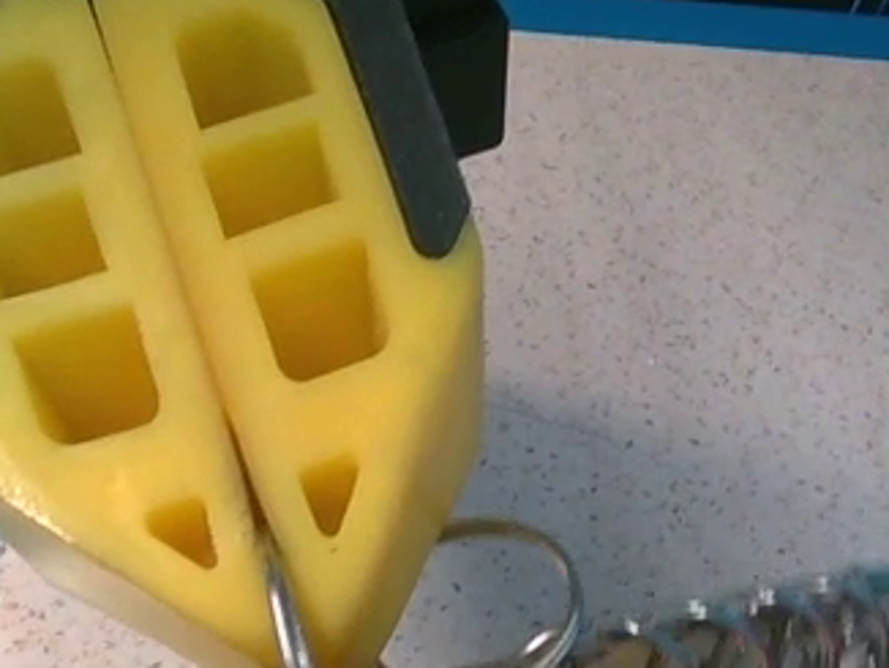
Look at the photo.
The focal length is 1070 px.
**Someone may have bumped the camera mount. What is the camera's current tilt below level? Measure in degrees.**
43

